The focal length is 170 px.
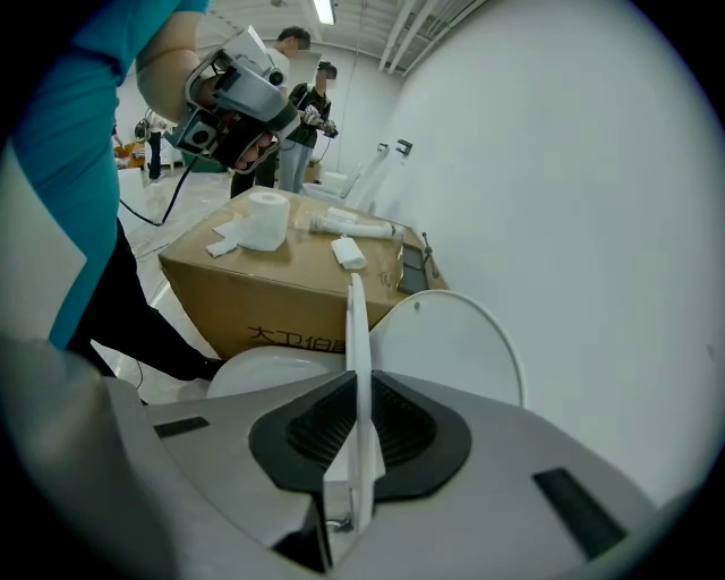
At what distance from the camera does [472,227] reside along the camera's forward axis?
48.5cm

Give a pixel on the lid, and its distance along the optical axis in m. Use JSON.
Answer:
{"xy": [453, 341], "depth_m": 0.223}

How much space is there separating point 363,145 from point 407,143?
6.856ft

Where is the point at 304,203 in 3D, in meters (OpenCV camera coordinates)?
(-0.254, -0.360, 0.656)

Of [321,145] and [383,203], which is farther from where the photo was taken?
[321,145]

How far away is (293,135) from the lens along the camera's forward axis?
4.082 ft

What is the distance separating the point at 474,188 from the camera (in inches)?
19.35

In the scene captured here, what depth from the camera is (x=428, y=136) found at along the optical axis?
86.5 cm

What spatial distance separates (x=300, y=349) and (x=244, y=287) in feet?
0.889

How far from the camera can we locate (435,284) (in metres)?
0.521

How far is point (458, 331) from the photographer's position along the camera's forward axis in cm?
22.0

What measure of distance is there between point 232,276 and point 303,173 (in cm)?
179.5

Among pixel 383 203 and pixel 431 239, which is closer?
pixel 431 239

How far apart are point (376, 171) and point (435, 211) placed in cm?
44.5

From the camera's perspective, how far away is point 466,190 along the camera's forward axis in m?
0.529

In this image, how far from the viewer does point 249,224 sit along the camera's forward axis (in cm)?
36.9

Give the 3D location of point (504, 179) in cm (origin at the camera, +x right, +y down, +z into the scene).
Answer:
(41.7, -32.4, 36.9)

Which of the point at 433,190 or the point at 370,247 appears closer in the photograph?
the point at 370,247

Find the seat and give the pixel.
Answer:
[357,341]
